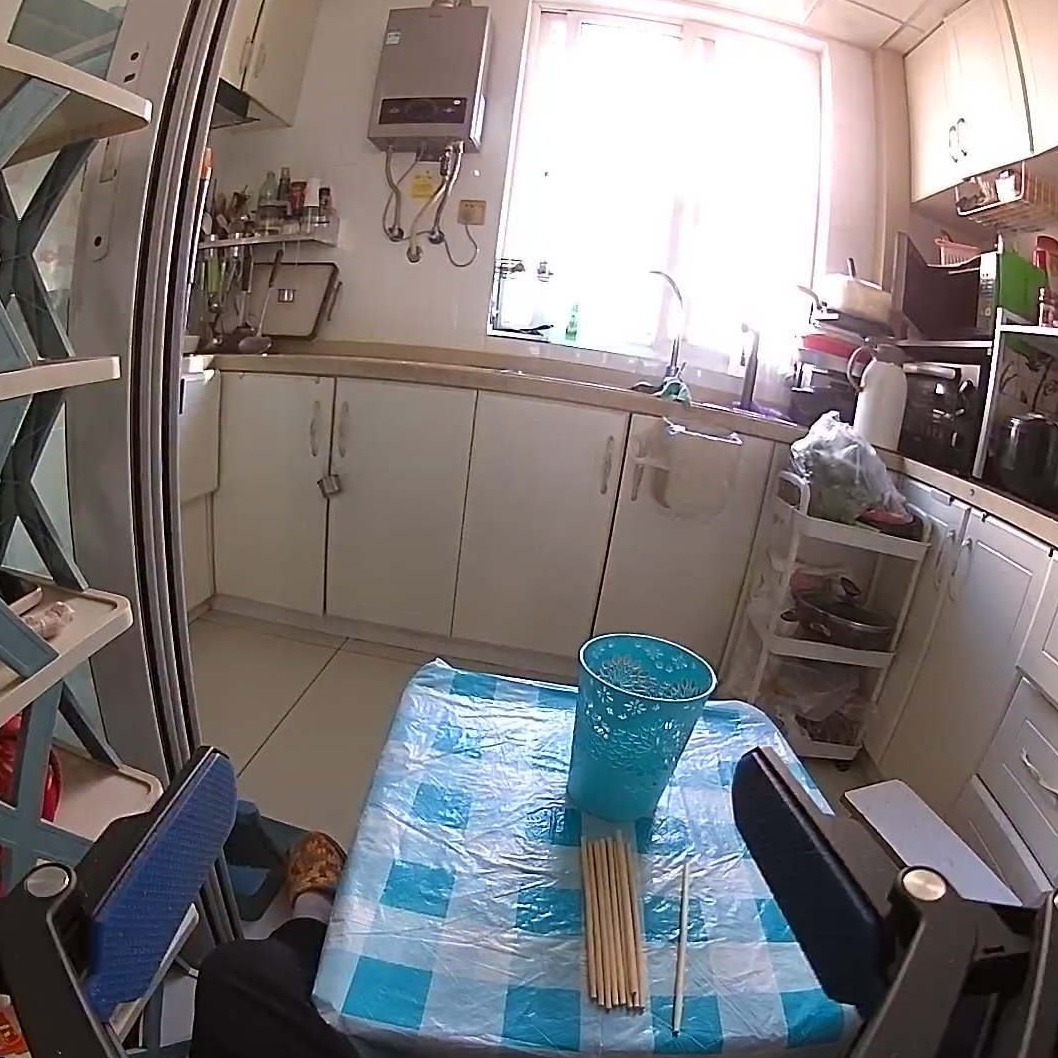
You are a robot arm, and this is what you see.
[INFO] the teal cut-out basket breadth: 110 mm
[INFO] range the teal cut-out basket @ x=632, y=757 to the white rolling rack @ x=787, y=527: 941 mm
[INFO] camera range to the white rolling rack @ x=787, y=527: 1258 mm
